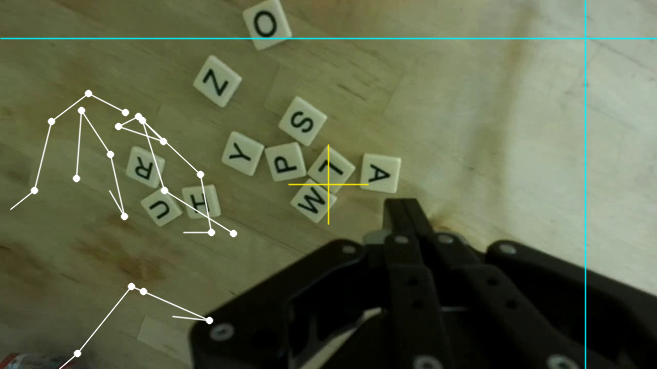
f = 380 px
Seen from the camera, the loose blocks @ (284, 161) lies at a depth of eight inches.
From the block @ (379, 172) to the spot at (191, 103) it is four inches.
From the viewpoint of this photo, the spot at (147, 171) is eight inches away.
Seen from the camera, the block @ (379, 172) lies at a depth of eight inches.
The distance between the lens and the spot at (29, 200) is nine inches.
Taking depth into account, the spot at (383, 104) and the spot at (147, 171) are five inches apart.
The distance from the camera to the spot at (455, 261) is four inches.
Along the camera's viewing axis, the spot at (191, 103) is eight inches out.
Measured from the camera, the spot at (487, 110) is seven inches away.
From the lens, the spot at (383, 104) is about seven inches away.
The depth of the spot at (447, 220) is eight inches.
